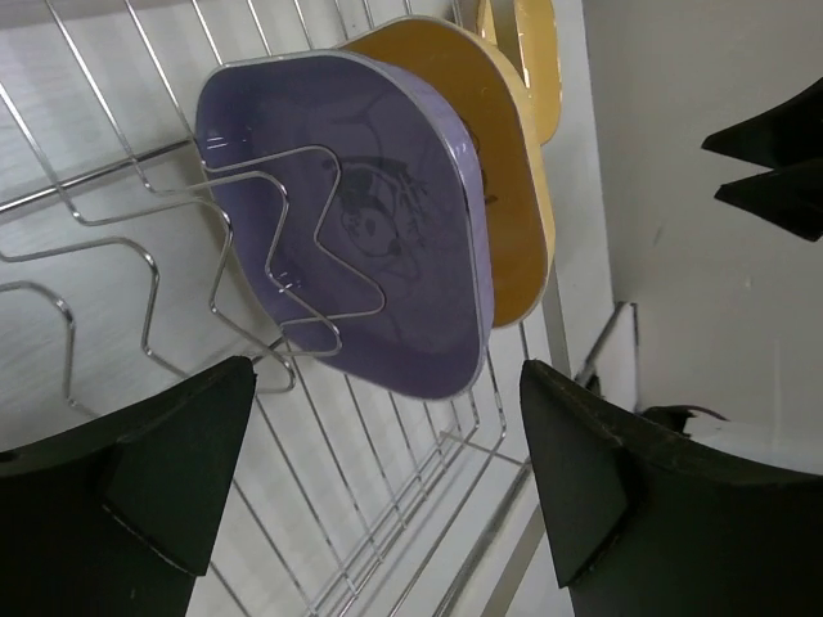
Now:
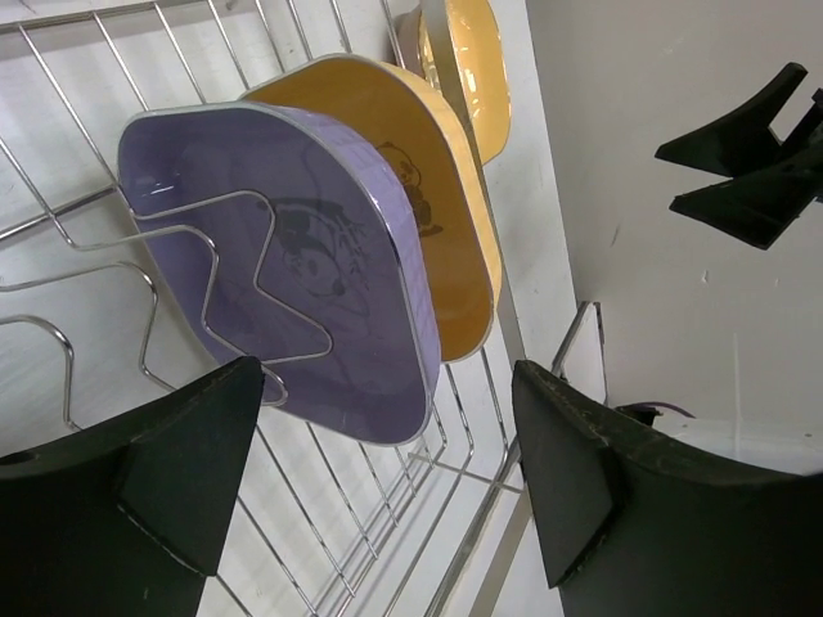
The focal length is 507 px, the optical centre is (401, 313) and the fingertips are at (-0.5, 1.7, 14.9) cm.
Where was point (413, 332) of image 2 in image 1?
[474, 282]
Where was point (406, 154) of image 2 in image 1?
[466, 121]
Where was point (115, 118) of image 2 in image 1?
[194, 75]
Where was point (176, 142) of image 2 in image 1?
[253, 95]
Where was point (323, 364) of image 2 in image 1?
[375, 321]
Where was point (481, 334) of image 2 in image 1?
[530, 302]
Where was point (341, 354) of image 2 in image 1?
[394, 311]
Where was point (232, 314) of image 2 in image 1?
[291, 268]
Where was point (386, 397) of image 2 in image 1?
[436, 356]
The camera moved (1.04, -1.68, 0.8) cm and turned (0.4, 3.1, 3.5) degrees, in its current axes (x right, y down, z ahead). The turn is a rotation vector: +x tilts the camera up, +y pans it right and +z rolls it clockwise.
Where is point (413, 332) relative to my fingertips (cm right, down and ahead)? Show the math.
Match in image 1: (474, 282)
Lens distortion: small
Without the rotation = (474, 282) rotated by (-0.4, -3.1, -3.5) degrees = (444, 282)
Disparity in y = 282 - 332 = -50 px
Pixels from centre = 282 - 313 = -31 px
Depth = (focal length * move down - pixels from centre * move ahead) / disparity = (507 * (-1.68) - (-31) * 0.8) / (-50) = (-851.76 - (-24.8)) / (-50) = -826.96 / (-50) = 16.5 cm
Right of the camera = (x - centre x) * depth / focal length = (413 - 401) * 16.5 / 507 = 0.4 cm
Down from the camera = (y - centre y) * depth / focal length = (332 - 313) * 16.5 / 507 = 0.6 cm
From the fingertips = (right, down, depth) - fingertips = (0.4, 0.6, 16.5) - (-0.5, 1.7, 14.9) = (0.9, -1.1, 1.6) cm
Between the fingers? no
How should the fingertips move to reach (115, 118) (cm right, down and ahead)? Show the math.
Match in image 1: (194, 75)
Lens distortion: small
Without the rotation = (194, 75) rotated by (-0.4, -3.1, -3.5) degrees = (147, 88)
Disparity in x = 147 - 115 = 32 px
Pixels from centre = 147 - 401 = -254 px
Depth = (focal length * move right - pixels from centre * move ahead) / disparity = (507 * 1.04 - (-254) * 0.8) / 32 = (527.28 - (-203.2)) / 32 = 730.48 / 32 = 22.8 cm
Right of the camera ≈ -13.1 cm
Down from the camera ≈ -8.9 cm
From the fingertips = (right, down, depth) - fingertips = (-13.1, -8.9, 22.8) - (-0.5, 1.7, 14.9) = (-12.6, -10.6, 7.9) cm
Between the fingers? no
